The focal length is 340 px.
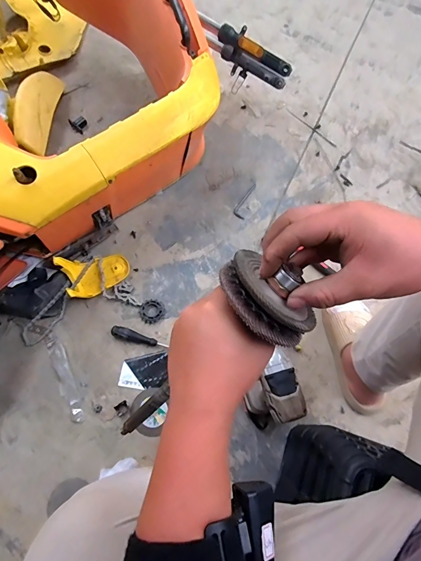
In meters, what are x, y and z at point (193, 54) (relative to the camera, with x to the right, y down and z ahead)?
(-0.039, -0.527, 0.802)

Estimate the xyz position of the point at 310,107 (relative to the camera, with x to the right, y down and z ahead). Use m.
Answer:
(0.334, -0.578, 1.150)

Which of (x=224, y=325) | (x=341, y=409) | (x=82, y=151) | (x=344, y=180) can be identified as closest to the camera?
(x=224, y=325)

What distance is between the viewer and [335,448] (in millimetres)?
566

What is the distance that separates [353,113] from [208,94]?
0.61 m

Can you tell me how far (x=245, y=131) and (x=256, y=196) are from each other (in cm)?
25.6

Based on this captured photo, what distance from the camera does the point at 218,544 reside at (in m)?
0.24

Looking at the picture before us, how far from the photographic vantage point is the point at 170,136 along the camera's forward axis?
766 mm

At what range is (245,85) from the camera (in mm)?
1161

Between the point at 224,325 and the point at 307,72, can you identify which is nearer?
the point at 224,325

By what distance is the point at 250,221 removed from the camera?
99.8cm

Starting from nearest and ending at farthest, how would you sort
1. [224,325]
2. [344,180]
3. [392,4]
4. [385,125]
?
[224,325], [344,180], [385,125], [392,4]

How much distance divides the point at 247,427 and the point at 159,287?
1.317 feet

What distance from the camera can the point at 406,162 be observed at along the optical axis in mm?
1084

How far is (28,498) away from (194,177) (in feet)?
3.00

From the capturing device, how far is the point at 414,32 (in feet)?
4.23

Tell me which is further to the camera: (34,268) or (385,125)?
(385,125)

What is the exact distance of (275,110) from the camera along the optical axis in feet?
3.72

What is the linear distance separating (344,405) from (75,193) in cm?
76.1

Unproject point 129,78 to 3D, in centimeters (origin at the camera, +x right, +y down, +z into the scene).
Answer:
(-28.5, -71.5, 121.7)

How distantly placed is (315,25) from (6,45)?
1.09 metres

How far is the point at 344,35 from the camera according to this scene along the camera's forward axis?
4.231ft

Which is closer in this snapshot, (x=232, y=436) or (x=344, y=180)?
(x=232, y=436)
